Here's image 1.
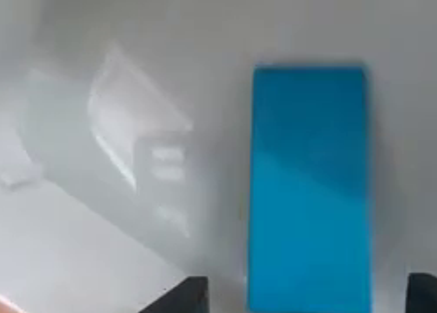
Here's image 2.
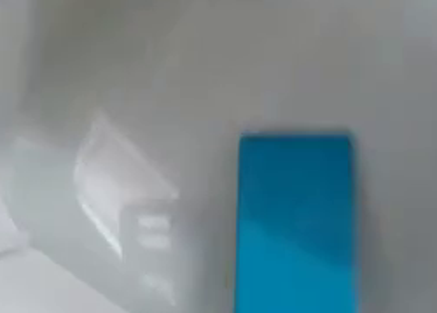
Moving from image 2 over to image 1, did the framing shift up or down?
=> down
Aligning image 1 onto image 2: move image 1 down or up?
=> down
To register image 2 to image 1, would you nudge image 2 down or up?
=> up
